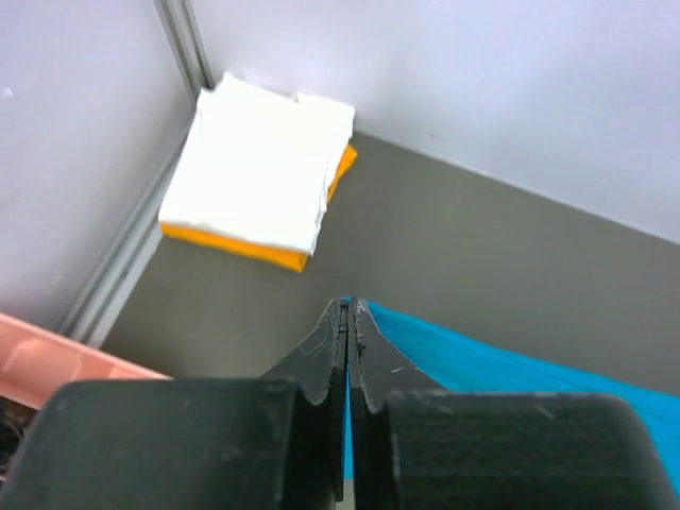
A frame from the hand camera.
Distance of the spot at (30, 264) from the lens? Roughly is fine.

Close to 436 mm.

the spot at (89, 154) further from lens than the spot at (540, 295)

No

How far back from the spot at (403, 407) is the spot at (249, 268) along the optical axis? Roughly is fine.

Looks like 479 mm.

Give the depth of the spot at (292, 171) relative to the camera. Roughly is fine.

The camera is 502 mm from the spot at (292, 171).

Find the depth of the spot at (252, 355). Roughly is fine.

Roughly 476 mm from the viewpoint.

